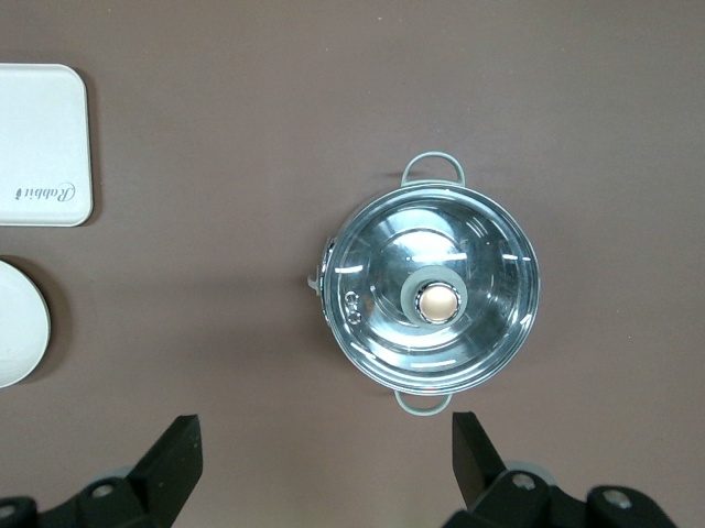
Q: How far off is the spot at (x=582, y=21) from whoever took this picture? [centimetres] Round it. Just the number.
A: 56
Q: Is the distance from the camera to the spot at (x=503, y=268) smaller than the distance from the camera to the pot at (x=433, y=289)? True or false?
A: False
